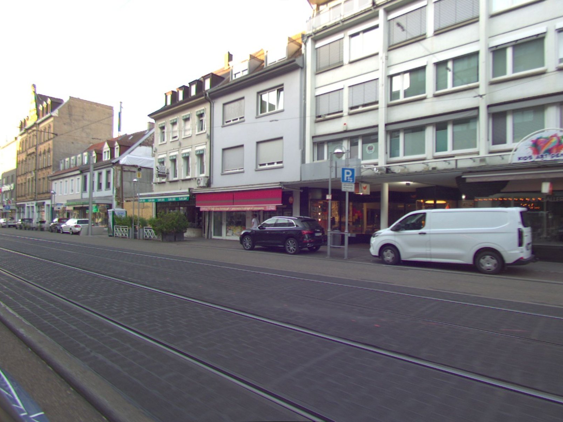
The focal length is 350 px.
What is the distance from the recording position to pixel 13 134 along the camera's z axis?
72.9 metres

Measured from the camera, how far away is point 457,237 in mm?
10786

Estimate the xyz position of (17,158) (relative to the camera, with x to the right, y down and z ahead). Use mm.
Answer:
(-49739, -9621, 66749)

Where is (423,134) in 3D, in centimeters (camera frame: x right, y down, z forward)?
(667, -349, 1635)

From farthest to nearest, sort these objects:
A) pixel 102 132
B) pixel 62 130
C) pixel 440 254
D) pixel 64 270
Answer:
pixel 102 132 > pixel 62 130 > pixel 440 254 > pixel 64 270

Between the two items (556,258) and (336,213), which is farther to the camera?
(336,213)

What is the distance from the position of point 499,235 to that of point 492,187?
4.23m

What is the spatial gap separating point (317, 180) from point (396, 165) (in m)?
3.83

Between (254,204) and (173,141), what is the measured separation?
12953 mm

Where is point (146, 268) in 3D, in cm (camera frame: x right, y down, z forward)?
(-385, 160, 1013)

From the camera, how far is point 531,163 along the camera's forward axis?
38.0 ft

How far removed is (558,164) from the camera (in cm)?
1141

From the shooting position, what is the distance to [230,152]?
82.1 ft

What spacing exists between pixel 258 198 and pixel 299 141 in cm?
406

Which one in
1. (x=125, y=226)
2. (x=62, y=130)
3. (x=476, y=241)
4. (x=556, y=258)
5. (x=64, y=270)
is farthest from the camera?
(x=62, y=130)

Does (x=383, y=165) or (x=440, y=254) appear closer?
(x=440, y=254)

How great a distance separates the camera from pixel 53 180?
5157 centimetres

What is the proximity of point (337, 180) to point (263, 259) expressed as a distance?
546 cm

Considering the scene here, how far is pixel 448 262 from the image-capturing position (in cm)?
1103

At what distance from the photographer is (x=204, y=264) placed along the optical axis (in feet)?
35.7

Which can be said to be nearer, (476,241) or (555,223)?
(476,241)

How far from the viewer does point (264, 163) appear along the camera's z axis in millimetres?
22695

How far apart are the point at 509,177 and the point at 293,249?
8.66 metres
